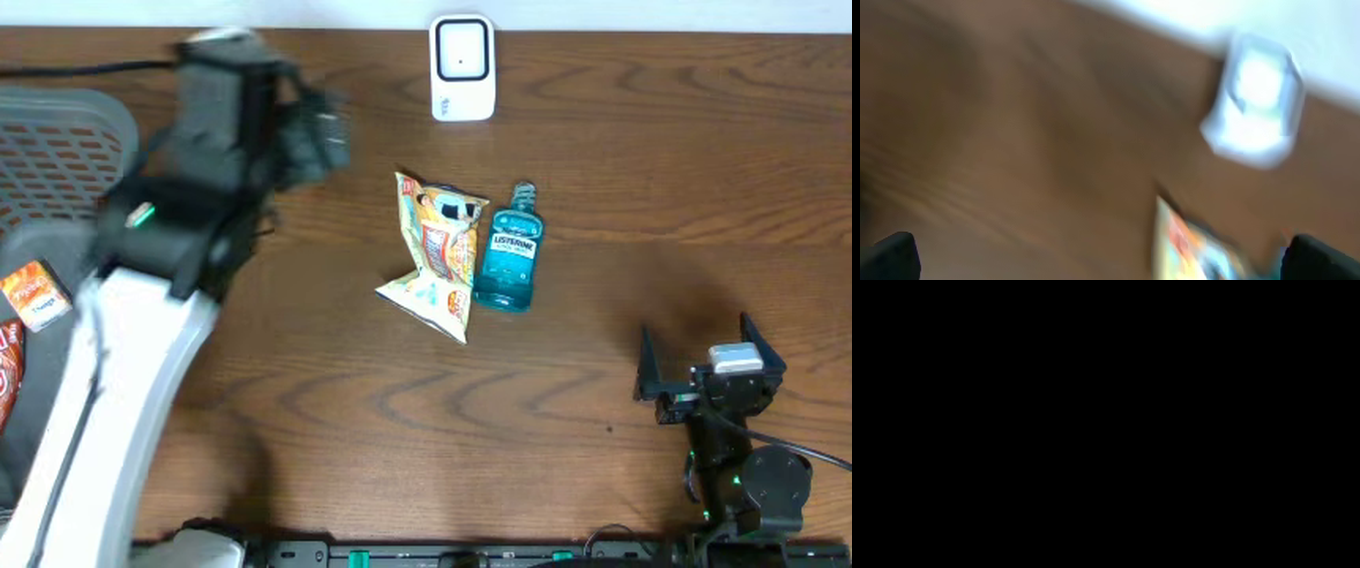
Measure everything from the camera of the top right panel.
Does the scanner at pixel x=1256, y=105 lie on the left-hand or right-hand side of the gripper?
Right
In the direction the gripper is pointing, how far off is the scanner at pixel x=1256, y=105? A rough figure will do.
Roughly 34 centimeters
